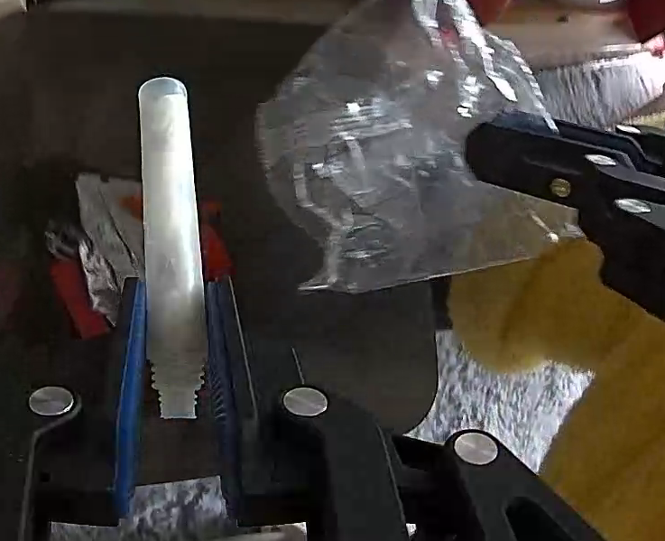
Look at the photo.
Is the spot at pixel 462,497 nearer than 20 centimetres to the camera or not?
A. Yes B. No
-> A. Yes
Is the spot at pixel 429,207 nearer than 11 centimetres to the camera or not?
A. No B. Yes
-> A. No
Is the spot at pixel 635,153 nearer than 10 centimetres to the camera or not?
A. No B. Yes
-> A. No
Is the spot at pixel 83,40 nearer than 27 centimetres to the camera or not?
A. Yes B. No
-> A. Yes
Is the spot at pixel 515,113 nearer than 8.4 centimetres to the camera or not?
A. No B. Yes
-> A. No
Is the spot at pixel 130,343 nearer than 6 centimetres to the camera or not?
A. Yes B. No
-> B. No
